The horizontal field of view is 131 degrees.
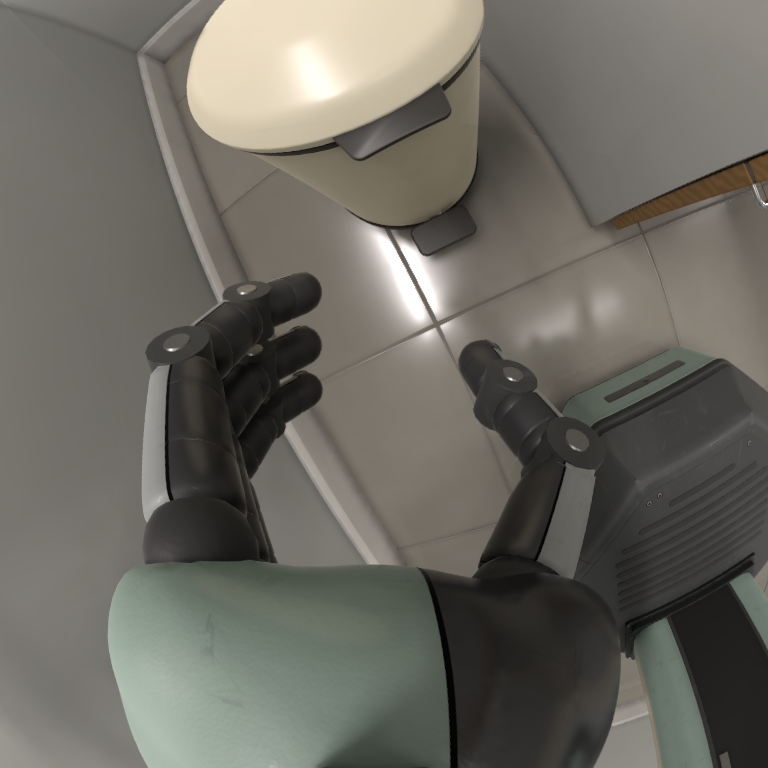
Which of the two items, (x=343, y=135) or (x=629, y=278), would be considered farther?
(x=629, y=278)

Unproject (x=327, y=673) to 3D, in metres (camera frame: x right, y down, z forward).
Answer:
(-0.005, 0.026, 0.022)

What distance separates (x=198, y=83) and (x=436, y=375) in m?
0.515

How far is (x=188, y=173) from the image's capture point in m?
0.508

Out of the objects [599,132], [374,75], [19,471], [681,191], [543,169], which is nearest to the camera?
[374,75]

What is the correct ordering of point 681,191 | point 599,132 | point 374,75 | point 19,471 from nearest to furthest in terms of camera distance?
point 374,75
point 19,471
point 681,191
point 599,132

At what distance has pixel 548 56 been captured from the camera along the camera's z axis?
22.8 cm

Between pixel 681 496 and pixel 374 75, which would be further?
pixel 681 496

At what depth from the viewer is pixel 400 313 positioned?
54.8 cm

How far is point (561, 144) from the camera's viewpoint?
14.13 inches

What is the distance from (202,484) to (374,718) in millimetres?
39

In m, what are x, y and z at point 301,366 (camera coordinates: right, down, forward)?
(-0.031, -0.007, 0.126)

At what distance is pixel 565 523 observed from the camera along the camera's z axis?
0.065 metres

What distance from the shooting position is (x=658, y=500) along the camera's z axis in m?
0.275

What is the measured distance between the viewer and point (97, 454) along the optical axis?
24.6cm

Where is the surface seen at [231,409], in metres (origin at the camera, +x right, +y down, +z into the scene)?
(-0.045, 0.007, 0.092)

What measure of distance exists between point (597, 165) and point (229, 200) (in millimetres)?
644

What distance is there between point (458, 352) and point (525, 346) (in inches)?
4.42

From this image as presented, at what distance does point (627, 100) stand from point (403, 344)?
1.569ft

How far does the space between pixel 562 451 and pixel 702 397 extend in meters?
0.386

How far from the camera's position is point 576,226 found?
439mm

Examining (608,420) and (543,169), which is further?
(543,169)

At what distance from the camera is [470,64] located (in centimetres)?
15.7
